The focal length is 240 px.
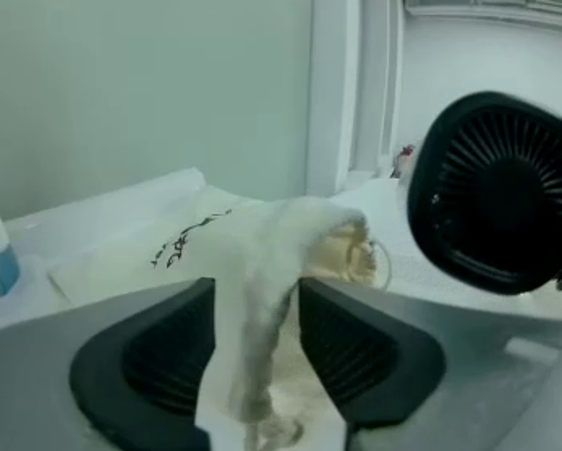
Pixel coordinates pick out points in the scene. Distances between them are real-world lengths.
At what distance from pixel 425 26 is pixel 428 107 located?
1.223 metres

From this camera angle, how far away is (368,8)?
1.390m

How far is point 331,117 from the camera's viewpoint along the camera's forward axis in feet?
3.292

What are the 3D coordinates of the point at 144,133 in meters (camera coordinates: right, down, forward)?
(-0.271, -0.172, 0.415)

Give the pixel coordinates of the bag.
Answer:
(259, 253)

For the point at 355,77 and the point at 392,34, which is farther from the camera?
the point at 392,34

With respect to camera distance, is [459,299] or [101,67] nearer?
[459,299]

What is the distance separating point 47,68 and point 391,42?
293.2 centimetres

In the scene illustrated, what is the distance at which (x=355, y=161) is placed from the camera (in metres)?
1.963

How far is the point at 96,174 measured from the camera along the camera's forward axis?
0.358 m

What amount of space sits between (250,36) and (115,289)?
70.8 cm

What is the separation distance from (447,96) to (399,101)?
39.78 inches

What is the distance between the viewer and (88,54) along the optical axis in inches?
10.30

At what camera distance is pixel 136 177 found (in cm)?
43.2

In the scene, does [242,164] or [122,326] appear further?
[242,164]

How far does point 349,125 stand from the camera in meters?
1.090

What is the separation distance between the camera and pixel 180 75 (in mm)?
431

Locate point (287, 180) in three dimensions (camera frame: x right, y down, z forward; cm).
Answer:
(2.9, -18.5, 101.7)
